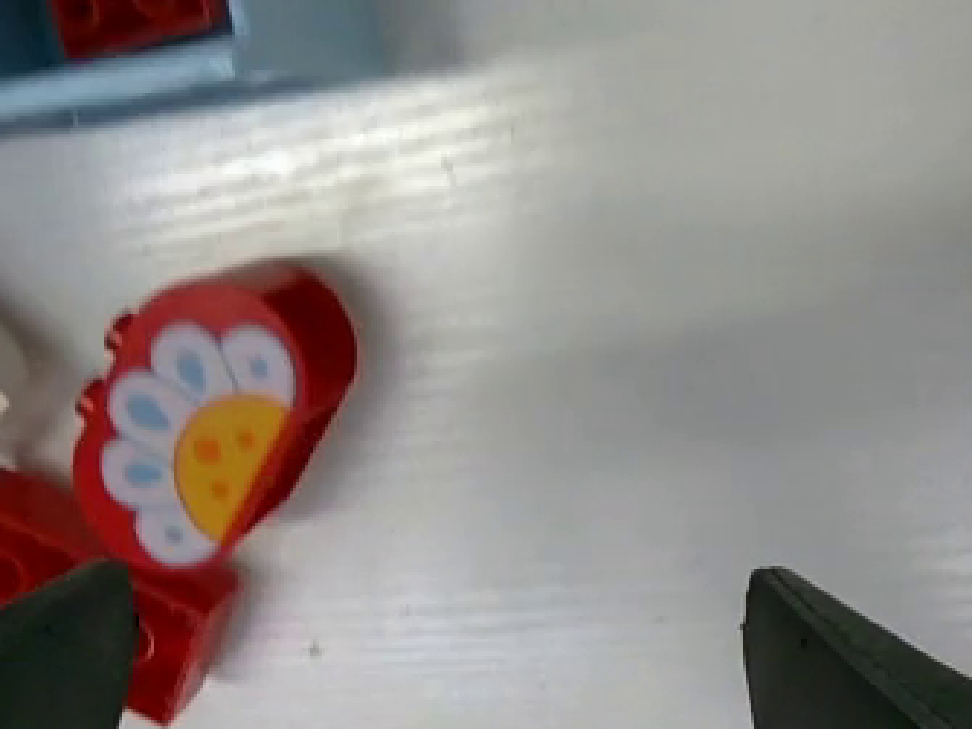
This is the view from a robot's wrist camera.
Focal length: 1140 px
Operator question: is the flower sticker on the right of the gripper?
No
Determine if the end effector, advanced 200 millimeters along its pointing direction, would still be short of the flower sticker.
No
